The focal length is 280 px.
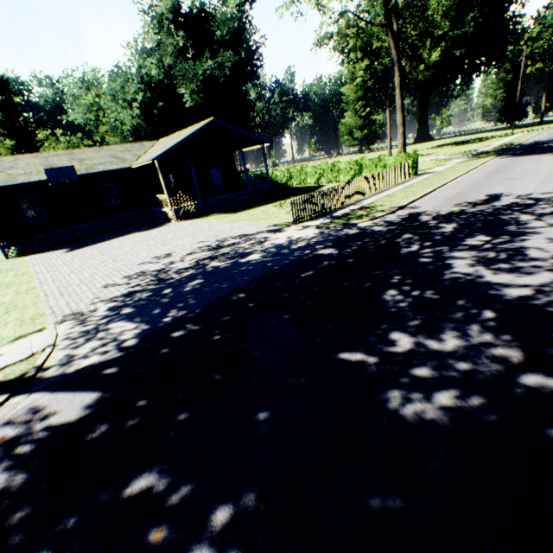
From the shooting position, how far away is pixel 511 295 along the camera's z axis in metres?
5.57

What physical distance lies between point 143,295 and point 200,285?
6.26 feet

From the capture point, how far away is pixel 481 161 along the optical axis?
914 inches

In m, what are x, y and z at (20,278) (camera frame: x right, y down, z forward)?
(-12.47, 0.11, 13.46)

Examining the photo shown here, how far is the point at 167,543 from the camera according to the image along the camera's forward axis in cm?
274

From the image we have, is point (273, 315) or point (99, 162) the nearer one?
point (273, 315)

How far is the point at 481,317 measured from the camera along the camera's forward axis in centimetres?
510

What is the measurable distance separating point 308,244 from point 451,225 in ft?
16.8

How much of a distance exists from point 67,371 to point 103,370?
0.84 meters

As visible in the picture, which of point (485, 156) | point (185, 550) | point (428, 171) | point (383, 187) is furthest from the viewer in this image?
point (485, 156)

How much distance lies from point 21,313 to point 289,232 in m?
10.3

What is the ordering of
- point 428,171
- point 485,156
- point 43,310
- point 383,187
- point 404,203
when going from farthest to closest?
point 485,156, point 428,171, point 383,187, point 404,203, point 43,310

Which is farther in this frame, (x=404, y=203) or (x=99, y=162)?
(x=99, y=162)

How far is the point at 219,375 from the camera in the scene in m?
4.84

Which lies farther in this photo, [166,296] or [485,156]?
[485,156]

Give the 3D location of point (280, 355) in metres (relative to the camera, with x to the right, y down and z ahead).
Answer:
(0.07, 1.44, 5.05)

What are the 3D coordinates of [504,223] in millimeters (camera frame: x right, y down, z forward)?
(7668, -1790, 9312)

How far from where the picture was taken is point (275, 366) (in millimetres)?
4801

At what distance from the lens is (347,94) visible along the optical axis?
6862 cm

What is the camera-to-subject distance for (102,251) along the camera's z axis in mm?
15938

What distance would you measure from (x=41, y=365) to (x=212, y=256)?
666cm

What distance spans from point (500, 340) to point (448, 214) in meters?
8.41

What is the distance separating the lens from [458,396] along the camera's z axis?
3713 millimetres
